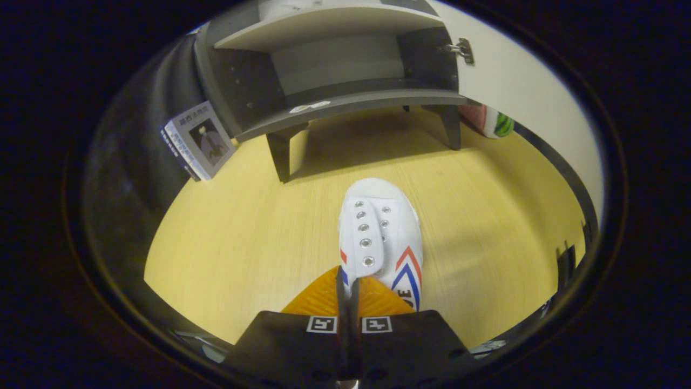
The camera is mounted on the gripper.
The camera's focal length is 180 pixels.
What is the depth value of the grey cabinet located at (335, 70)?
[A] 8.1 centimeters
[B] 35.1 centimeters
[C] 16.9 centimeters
B
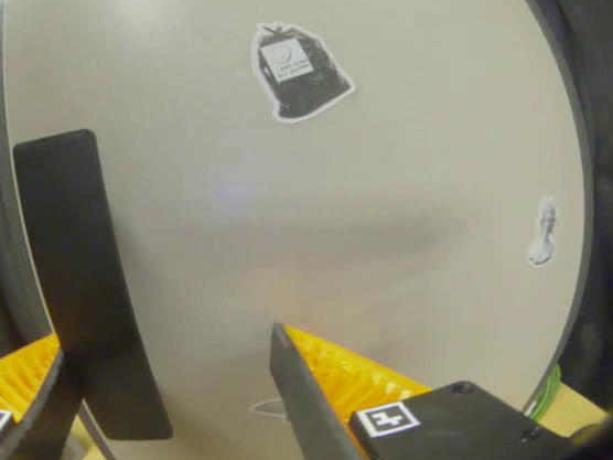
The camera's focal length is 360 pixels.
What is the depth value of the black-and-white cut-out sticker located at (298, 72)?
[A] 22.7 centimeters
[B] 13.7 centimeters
B
